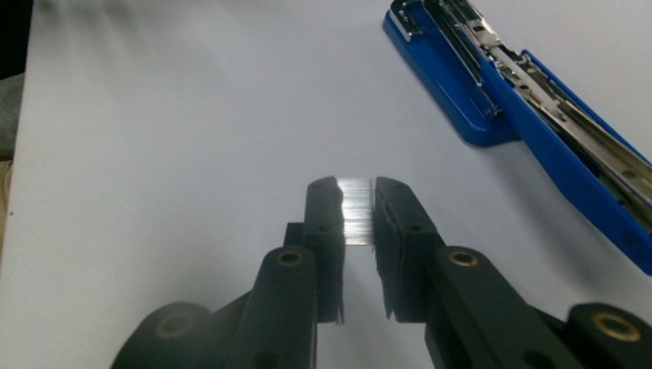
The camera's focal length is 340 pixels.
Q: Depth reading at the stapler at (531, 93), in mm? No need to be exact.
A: 150 millimetres
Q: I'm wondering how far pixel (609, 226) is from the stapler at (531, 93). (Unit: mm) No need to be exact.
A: 65 millimetres
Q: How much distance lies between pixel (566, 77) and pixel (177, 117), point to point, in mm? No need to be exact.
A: 239 millimetres
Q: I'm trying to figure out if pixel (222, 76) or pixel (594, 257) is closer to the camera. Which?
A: Pixel (594, 257)
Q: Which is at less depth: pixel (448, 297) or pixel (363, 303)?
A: Pixel (448, 297)
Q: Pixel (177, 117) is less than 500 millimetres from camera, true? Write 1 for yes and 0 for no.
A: 1
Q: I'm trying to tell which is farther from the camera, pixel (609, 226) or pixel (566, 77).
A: Pixel (566, 77)
